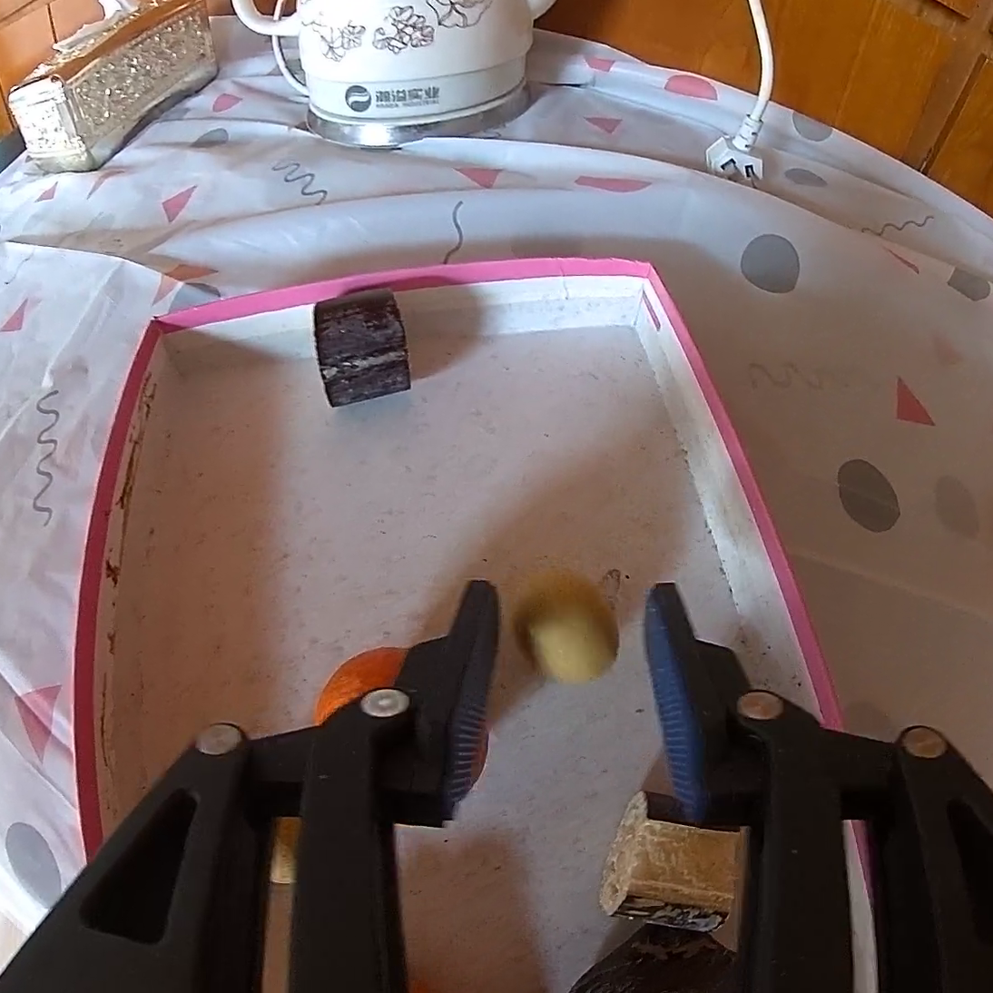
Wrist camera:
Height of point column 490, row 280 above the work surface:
0.8 inches
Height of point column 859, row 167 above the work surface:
0.7 inches
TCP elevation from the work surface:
0.8 inches
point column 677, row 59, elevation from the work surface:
1.4 inches
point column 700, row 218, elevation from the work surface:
0.7 inches
